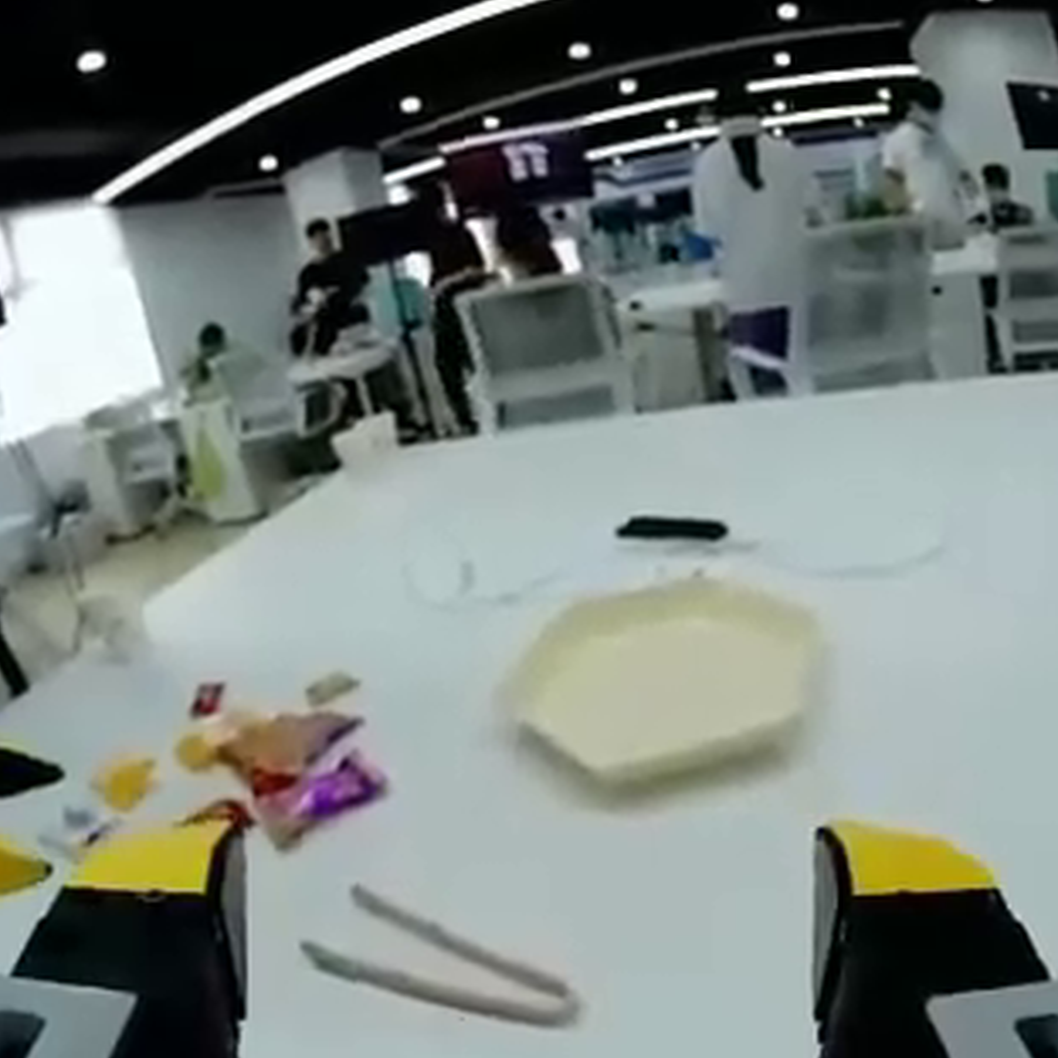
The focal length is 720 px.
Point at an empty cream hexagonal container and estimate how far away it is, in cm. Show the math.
Location: (662, 673)
Opposite edges: (507, 716), (822, 646)
Apparent size = sqrt((822 - 507)**2 + (716 - 646)**2) = 323 px
Physical size ~ 21.0 cm
Depth = focal length * physical size / apparent size = 720 * 21.0 / 323 = 46.8 cm
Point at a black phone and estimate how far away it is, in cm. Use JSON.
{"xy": [673, 530], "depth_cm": 68.7}
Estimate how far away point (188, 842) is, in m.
0.090
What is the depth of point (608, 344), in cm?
213.7
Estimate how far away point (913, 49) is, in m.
4.312
